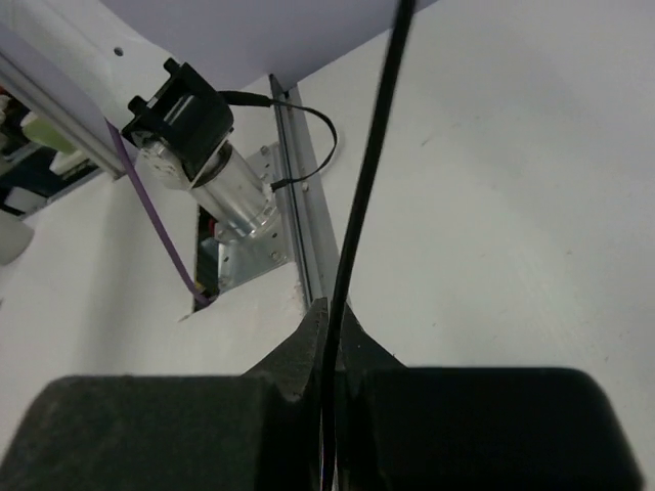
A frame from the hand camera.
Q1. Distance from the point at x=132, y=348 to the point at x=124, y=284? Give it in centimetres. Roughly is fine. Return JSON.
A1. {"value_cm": 11}

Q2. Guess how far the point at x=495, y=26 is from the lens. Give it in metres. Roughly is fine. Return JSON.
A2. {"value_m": 0.46}

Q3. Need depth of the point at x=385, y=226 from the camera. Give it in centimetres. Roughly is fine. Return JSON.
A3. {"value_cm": 36}

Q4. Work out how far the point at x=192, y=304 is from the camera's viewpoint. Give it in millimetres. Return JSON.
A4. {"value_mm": 415}

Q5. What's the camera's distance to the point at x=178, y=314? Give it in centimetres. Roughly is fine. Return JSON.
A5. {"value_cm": 41}

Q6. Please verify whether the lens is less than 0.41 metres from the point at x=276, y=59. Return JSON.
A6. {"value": false}

